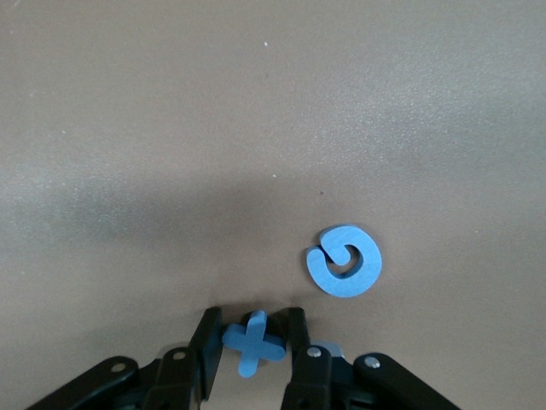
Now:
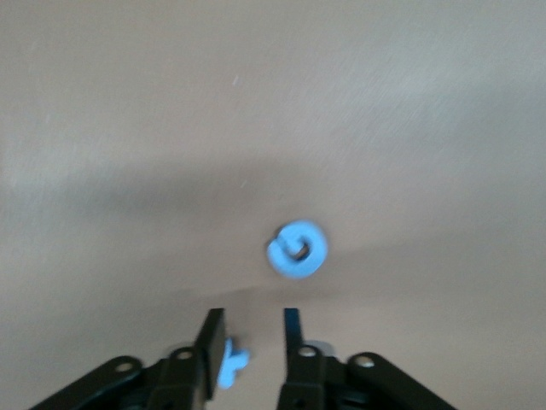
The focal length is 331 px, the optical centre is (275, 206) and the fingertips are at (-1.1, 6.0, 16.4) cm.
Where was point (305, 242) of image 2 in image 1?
[353, 250]
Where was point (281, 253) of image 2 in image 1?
[325, 264]
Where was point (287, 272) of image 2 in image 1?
[332, 288]
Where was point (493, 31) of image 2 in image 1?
out of view
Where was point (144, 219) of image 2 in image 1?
[152, 225]
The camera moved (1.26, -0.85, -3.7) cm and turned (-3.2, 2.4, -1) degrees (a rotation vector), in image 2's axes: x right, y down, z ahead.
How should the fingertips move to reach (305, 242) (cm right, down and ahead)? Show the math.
Match in image 1: (353, 250)
Lens distortion: small
With the camera's turn undone = (353, 250) rotated by (3.2, -2.4, 1) degrees = (337, 232)
Shift in x = 337 − 305 = 32 px
Pixels from centre = 337 − 275 = 62 px
Depth = (focal length × move right − pixels from centre × move ahead) ÷ shift = (331 × 1.26 − 62 × (-3.7)) ÷ 32 = (417.06 − (-229.4)) ÷ 32 = 646.46 ÷ 32 = 20.2 cm
Right of the camera = (x − centre x) × depth ÷ focal length = (305 − 275) × 20.2 ÷ 331 = 1.8 cm
Down from the camera = (y − centre y) × depth ÷ focal length = (242 − 206) × 20.2 ÷ 331 = 2.2 cm
From the fingertips = (right, down, depth) − fingertips = (1.8, 2.2, 20.2) − (-1.1, 6.0, 16.4) = (2.9, -3.8, 3.8) cm
Would closing now pinch that exact spot? no
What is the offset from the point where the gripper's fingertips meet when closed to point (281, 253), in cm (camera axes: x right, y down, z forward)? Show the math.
Match in image 1: (325, 264)
Lens distortion: small
With the camera's turn undone = (325, 264) rotated by (3.2, -2.4, 1) degrees = (310, 246)
Shift in x = 310 − 281 = 29 px
Pixels from centre = 310 − 275 = 35 px
Depth = (focal length × move right − pixels from centre × move ahead) ÷ shift = (331 × 1.26 − 35 × (-3.7)) ÷ 29 = (417.06 − (-129.5)) ÷ 29 = 546.56 ÷ 29 = 18.8 cm
Right of the camera = (x − centre x) × depth ÷ focal length = (281 − 275) × 18.8 ÷ 331 = 0.3 cm
Down from the camera = (y − centre y) × depth ÷ focal length = (253 − 206) × 18.8 ÷ 331 = 2.7 cm
From the fingertips = (right, down, depth) − fingertips = (0.3, 2.7, 18.8) − (-1.1, 6.0, 16.4) = (1.4, -3.3, 2.4) cm
Would closing now pinch that exact spot? no
